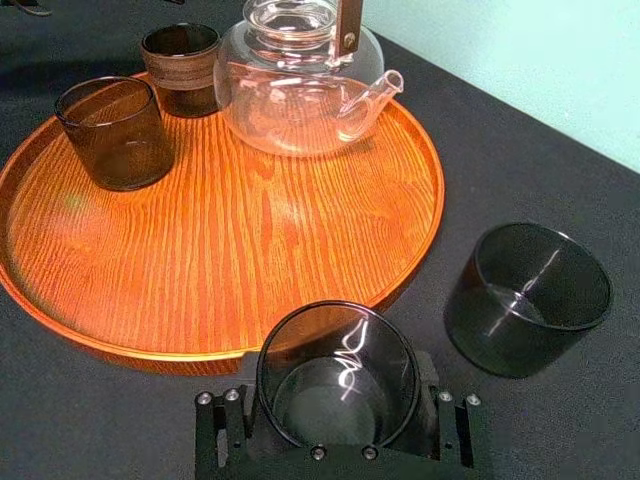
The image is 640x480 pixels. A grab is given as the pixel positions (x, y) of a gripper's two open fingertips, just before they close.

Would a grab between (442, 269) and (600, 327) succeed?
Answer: Yes

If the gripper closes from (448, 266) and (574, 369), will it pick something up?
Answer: Yes

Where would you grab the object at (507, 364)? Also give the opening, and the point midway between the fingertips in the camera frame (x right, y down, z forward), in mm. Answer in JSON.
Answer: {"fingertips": [[449, 256], [599, 353]], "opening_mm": 87, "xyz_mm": [106, 30, 213]}

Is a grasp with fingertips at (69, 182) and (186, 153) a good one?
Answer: No

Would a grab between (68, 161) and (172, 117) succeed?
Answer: Yes

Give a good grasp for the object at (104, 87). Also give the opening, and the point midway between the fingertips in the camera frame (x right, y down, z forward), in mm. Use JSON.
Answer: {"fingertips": [[58, 152], [177, 119]], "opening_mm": 87, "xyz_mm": [-153, -84, 296]}

